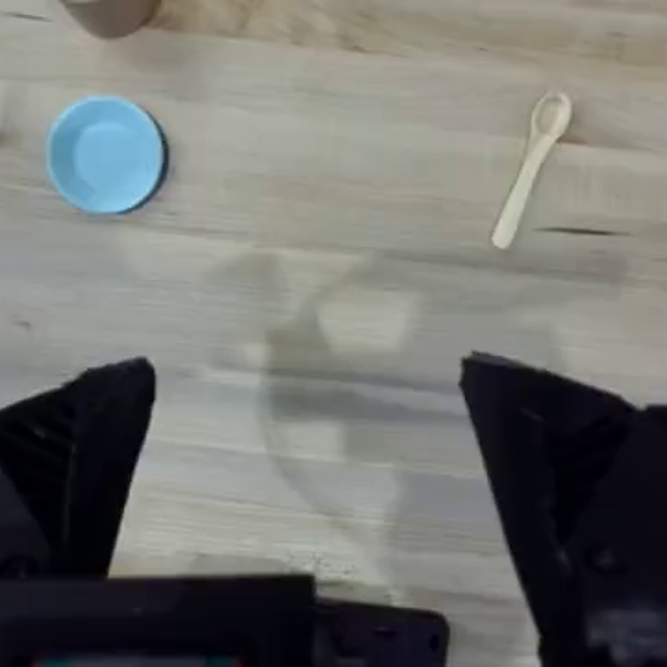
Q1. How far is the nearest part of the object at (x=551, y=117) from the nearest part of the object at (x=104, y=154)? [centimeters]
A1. 22.6

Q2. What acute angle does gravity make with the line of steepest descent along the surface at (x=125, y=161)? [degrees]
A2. 84

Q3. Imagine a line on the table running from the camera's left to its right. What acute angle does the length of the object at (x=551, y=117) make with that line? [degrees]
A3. 65

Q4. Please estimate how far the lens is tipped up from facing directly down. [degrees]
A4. 4

